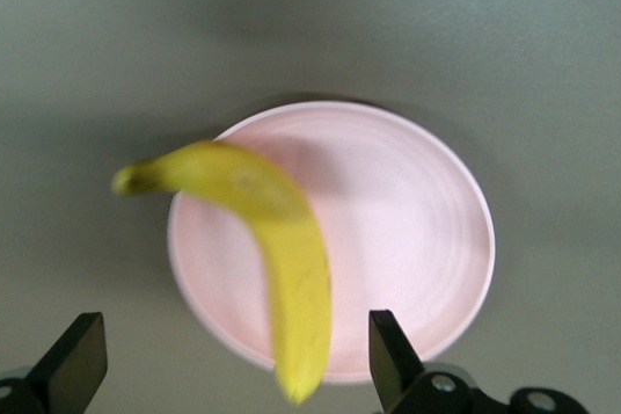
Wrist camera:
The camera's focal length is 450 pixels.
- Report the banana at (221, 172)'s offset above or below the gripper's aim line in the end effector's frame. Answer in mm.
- Go 42 mm up.
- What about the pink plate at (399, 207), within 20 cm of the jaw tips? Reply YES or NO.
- YES
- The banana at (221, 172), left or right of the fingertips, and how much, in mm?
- For the banana at (221, 172): 13 mm left.
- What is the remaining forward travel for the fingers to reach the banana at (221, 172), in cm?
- Still 8.3 cm.
